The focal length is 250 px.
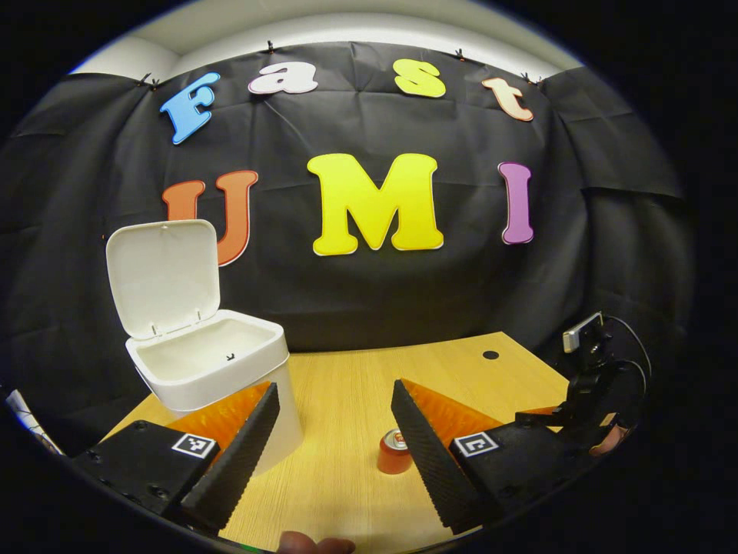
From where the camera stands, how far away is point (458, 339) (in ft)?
2.445

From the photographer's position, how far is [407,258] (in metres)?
0.652

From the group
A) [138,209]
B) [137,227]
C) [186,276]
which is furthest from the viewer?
[138,209]

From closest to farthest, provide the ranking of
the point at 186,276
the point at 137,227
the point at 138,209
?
1. the point at 137,227
2. the point at 186,276
3. the point at 138,209

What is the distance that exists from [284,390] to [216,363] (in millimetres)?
172

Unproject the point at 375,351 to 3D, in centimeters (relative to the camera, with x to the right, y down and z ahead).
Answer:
(2.3, 25.3, 71.0)

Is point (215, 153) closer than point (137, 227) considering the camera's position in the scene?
No

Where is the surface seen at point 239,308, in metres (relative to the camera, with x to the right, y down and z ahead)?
(-0.358, 0.097, 0.611)

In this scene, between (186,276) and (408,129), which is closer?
(186,276)

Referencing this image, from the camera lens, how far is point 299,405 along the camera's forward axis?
0.472 metres

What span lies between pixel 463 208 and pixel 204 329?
698mm

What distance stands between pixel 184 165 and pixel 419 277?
80.3 centimetres

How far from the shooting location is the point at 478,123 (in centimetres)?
59.5

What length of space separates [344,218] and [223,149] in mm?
439

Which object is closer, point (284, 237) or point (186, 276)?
point (186, 276)

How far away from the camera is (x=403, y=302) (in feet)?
2.242

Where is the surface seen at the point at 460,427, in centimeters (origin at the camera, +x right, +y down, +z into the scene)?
(4.3, 7.4, 8.4)

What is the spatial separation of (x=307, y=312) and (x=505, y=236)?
2.086 ft

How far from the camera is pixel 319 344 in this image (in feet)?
2.246

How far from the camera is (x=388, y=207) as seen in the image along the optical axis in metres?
0.619

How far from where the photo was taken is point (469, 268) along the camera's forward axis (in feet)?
2.207

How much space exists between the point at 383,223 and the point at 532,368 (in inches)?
24.19

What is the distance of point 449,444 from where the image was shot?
0.237ft
